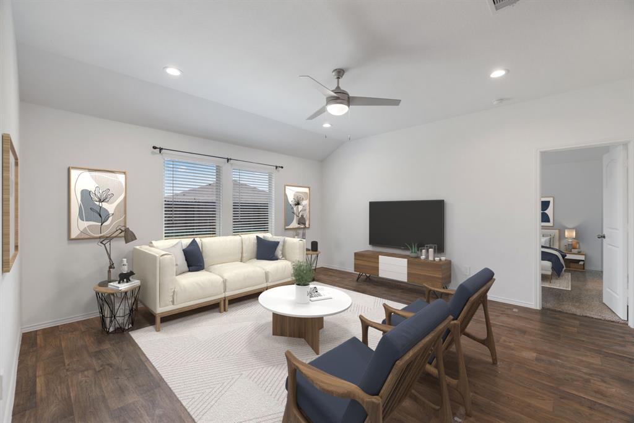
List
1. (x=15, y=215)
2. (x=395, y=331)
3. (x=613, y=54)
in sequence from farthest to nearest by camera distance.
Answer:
1. (x=613, y=54)
2. (x=15, y=215)
3. (x=395, y=331)

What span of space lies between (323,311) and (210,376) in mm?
1074

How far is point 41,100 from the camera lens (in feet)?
9.95

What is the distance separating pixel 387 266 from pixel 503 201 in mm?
2030

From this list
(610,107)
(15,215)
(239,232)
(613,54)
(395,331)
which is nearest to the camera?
(395,331)

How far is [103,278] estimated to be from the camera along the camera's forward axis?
3506mm

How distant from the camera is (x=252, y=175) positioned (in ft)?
17.5

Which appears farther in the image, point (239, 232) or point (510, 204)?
point (239, 232)

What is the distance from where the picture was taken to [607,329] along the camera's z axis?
305 centimetres

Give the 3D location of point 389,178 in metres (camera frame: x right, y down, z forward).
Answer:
(1.44, -0.65, 5.31)

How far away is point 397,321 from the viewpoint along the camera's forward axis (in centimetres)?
227

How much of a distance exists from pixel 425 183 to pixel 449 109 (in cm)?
126

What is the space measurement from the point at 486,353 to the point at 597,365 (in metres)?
0.86

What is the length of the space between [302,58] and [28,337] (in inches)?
160

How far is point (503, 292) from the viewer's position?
4.00 meters

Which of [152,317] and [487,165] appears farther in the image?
[487,165]

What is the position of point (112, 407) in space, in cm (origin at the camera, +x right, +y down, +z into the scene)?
(-141, 135, 185)

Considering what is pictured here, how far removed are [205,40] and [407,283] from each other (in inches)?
184

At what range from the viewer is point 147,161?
12.8ft

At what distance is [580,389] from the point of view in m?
2.05

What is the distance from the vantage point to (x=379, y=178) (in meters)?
5.47

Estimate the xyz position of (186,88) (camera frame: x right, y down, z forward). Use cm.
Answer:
(-164, -155, 338)
